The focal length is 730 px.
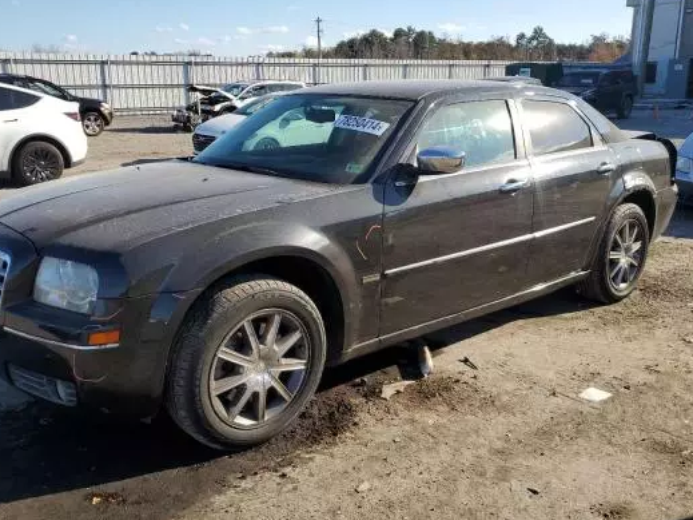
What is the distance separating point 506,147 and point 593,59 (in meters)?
75.8

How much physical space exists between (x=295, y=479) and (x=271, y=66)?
29641mm

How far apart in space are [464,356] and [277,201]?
5.97ft

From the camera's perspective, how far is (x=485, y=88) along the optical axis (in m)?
4.65

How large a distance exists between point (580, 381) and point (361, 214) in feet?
5.75

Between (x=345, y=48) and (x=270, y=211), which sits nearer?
(x=270, y=211)

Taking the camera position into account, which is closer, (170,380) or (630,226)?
(170,380)

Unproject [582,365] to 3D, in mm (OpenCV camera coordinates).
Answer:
(1491, 665, 4593)

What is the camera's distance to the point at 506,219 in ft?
14.7

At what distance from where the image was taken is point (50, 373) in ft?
10.2

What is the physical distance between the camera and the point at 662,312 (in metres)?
5.61

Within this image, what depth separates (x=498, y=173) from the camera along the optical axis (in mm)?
4472

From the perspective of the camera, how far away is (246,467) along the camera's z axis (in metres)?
3.39

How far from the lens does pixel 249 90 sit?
2108 cm

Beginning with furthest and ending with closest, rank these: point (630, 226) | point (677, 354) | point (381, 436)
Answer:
1. point (630, 226)
2. point (677, 354)
3. point (381, 436)

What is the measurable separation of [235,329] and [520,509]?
57.6 inches

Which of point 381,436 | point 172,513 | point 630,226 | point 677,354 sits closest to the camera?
point 172,513

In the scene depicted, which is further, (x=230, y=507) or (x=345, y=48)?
(x=345, y=48)

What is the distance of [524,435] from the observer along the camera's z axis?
3.70 meters

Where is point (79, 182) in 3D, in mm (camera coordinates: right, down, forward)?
(-1503, -436, 4096)

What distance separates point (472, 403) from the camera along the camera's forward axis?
4.06 metres

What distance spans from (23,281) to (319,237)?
135cm

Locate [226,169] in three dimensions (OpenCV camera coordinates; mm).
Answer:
(-713, -539, 4324)
